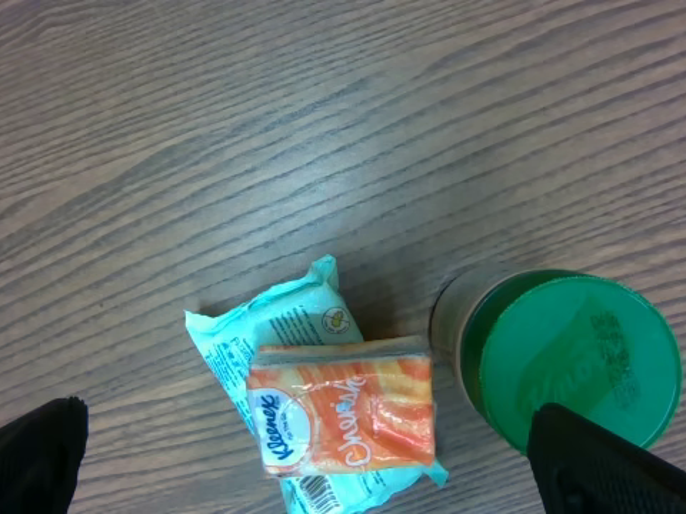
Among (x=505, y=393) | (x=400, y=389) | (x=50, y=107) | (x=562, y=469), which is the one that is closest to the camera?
(x=562, y=469)

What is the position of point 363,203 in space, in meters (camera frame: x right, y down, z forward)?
(0.010, -0.027, 0.238)

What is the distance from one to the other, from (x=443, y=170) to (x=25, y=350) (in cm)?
24.2

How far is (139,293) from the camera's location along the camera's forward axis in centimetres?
23.8

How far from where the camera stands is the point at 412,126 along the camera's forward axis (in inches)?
9.34

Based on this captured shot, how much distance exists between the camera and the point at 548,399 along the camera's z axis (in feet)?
0.52

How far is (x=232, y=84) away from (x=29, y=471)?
20.5 centimetres

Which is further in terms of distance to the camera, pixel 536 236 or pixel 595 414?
pixel 536 236

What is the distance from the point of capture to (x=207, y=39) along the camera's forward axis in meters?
0.23

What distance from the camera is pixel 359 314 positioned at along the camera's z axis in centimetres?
24.0

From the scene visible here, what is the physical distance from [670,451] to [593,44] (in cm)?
20.7

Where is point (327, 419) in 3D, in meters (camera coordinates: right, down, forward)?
(-0.006, 0.066, 0.190)

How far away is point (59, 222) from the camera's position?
0.24 meters

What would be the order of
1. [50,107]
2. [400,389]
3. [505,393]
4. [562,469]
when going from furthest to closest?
[50,107]
[400,389]
[505,393]
[562,469]

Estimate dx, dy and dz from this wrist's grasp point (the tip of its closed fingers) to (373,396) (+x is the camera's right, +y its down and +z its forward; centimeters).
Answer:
(1.9, 2.2, 9.4)

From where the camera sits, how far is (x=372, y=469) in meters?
0.20

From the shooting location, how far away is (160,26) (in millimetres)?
234

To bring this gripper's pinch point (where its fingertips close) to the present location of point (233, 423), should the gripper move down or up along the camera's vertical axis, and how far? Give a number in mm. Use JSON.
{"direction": "down", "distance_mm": 53}

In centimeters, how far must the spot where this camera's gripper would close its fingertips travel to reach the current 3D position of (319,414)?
9.9

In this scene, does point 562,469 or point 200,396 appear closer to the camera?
point 562,469

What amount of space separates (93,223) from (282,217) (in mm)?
101

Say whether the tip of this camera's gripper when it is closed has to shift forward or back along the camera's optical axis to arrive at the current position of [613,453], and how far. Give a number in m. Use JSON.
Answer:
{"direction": "back", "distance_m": 0.021}

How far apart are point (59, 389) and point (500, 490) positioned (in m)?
0.24

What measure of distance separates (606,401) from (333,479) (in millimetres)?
126

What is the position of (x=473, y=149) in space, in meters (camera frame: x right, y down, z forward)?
(0.065, -0.054, 0.238)

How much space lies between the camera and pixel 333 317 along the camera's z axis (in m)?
0.21

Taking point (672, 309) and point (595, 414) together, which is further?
point (672, 309)
